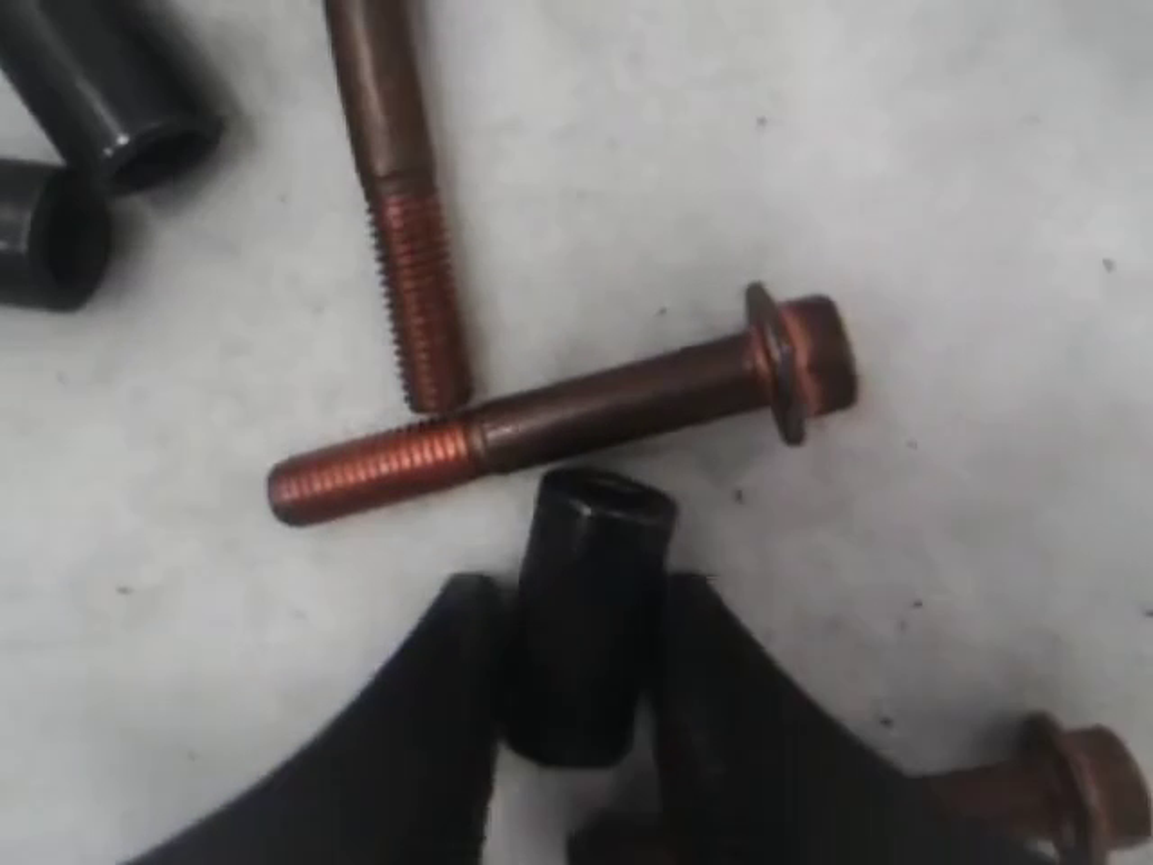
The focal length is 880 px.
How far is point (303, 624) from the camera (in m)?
0.123
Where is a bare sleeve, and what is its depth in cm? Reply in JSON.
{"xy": [595, 541], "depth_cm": 10.2}
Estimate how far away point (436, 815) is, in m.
0.070
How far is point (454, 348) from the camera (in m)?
0.110
